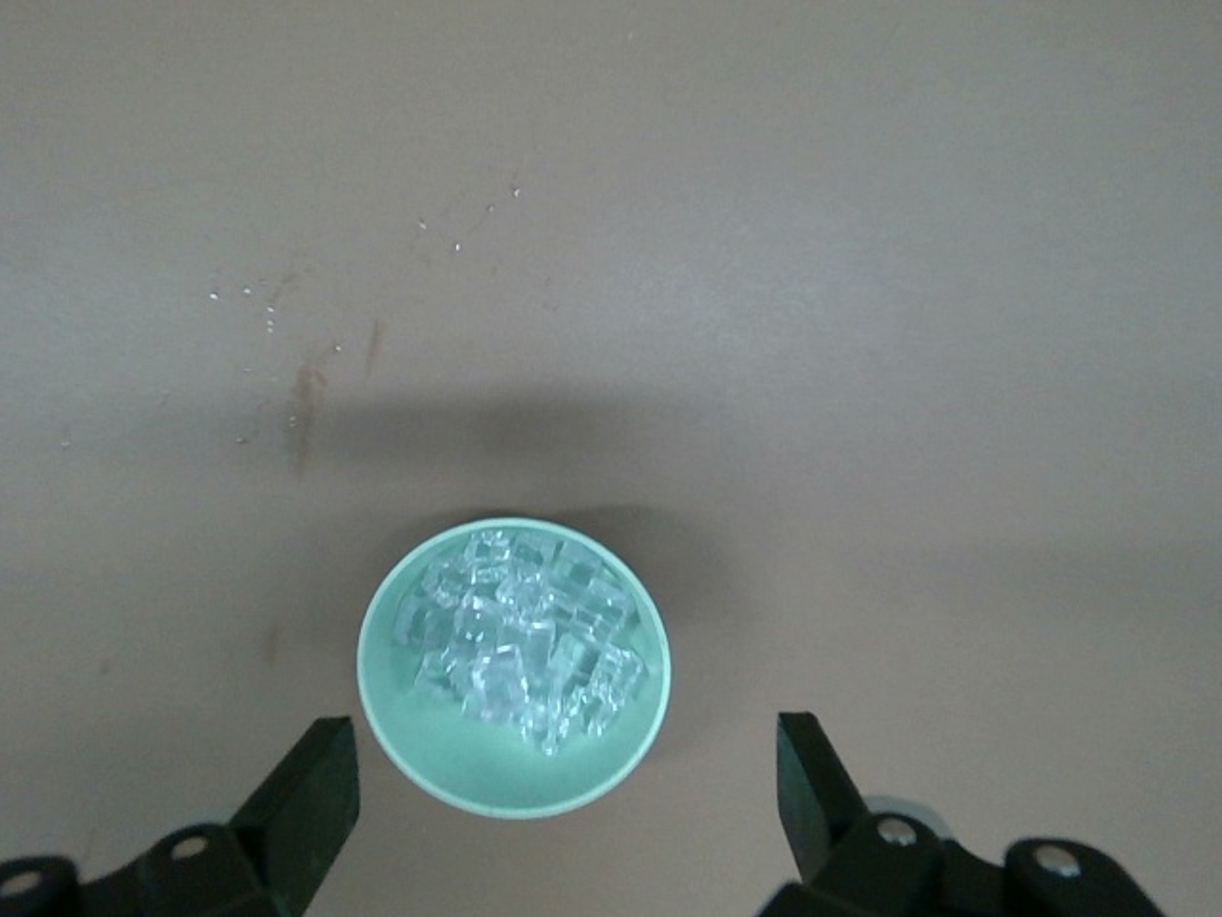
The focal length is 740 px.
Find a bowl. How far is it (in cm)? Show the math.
Position in the image: (478, 765)
Endpoints: (358, 668), (671, 668)
Size in pixels = 671 − 358 = 313 px
Actual size ≈ 13.5 cm
Distance = focal length × actual size ÷ size in pixels = 740 × 13.5 ÷ 313 = 31.9 cm
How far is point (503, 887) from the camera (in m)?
0.388
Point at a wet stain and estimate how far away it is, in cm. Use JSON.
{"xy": [379, 325], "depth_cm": 34.9}
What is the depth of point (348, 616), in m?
0.369
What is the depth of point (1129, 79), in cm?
33.0
